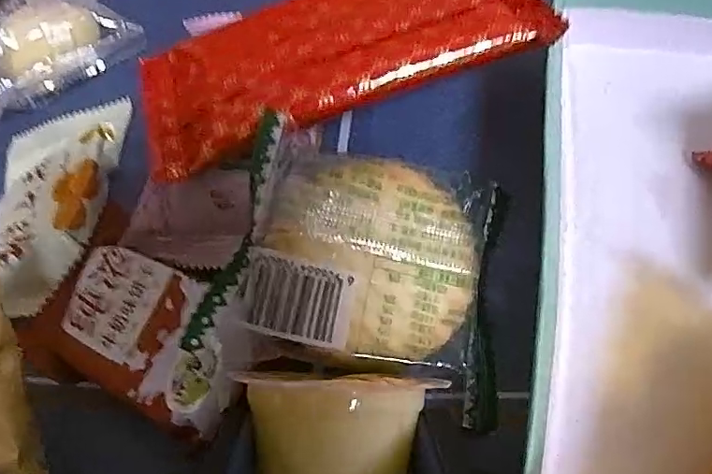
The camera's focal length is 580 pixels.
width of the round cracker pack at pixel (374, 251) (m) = 0.052
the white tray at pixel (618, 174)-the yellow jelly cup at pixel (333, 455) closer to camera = yellow jelly cup
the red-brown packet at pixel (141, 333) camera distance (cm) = 15.0
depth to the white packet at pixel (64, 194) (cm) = 19.2
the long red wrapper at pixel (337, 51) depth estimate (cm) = 15.0
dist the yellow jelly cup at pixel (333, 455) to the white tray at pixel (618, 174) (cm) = 11.4
